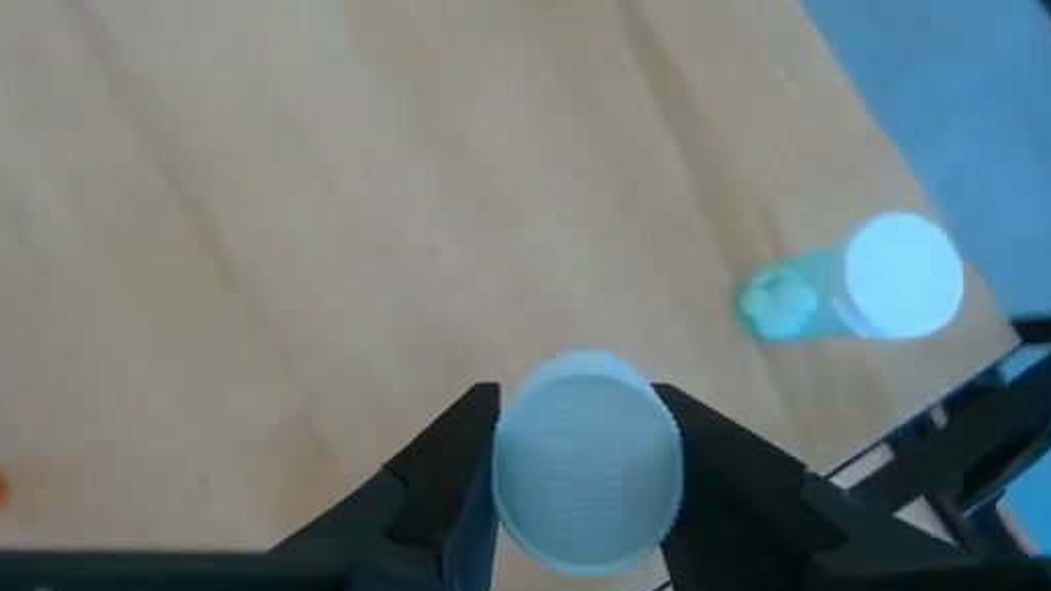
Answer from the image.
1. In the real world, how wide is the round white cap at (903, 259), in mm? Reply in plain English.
The true width of the round white cap at (903, 259) is 25 mm.
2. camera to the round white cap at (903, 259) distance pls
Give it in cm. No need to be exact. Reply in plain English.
Relative to the camera, the round white cap at (903, 259) sits at a depth of 14 cm.
